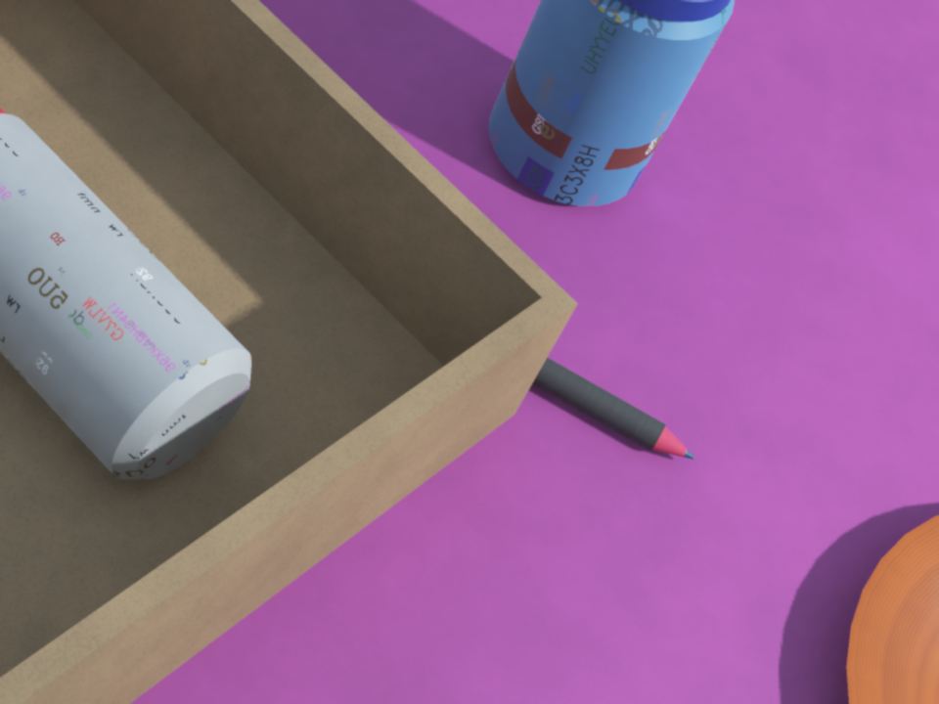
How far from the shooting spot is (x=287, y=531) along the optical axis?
572 millimetres

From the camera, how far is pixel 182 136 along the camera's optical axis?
2.390 ft

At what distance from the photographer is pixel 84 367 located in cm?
59.0

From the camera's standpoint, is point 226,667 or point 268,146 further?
point 268,146

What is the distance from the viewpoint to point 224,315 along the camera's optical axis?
0.682 meters

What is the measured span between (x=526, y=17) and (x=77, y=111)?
23.1 centimetres

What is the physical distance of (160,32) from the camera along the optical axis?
2.369 feet

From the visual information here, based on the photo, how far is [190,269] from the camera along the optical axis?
2.264ft

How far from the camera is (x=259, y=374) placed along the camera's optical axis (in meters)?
0.671

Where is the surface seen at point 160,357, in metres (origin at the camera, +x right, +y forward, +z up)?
(-0.103, 0.587, -0.002)

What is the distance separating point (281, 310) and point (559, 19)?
16.2cm

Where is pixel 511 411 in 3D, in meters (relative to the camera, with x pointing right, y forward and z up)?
(0.016, 0.690, -0.023)

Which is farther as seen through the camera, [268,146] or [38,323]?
[268,146]

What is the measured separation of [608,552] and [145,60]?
284mm

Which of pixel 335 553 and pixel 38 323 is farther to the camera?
pixel 335 553

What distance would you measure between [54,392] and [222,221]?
134 mm

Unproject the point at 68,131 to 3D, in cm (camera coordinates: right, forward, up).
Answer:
(-16.2, 71.2, 8.9)

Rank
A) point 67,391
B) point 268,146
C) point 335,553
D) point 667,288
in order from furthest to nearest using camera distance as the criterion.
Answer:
point 667,288 > point 268,146 > point 335,553 > point 67,391

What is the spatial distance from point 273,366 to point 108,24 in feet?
0.587

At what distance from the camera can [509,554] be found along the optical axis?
2.167ft

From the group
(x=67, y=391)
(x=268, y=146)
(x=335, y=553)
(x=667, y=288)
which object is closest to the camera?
(x=67, y=391)

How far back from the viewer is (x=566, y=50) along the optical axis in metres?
0.710

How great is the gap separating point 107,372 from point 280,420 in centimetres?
9.2
